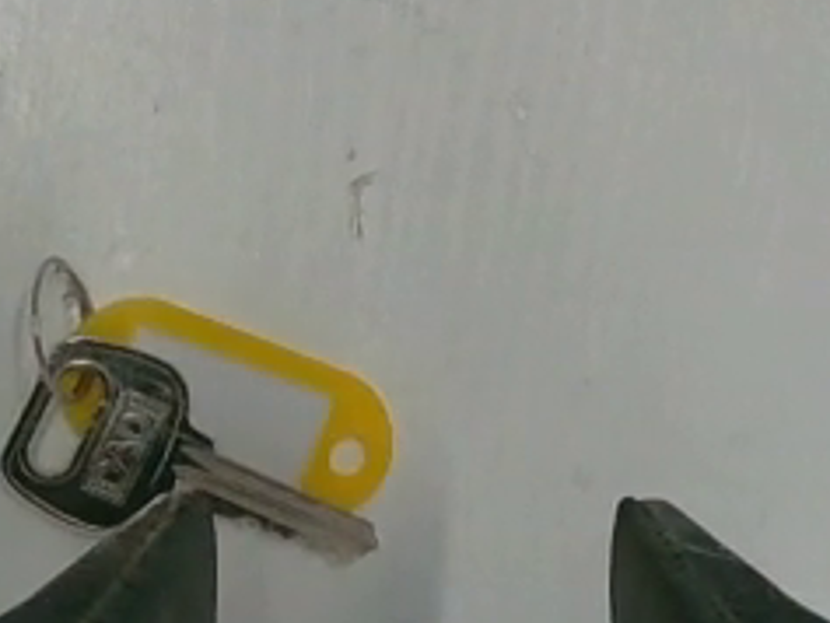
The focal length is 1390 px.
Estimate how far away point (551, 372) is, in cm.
20.9
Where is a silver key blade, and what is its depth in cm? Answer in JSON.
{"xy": [243, 488], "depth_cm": 19.2}
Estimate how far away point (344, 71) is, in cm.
19.3
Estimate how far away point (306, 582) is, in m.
0.198
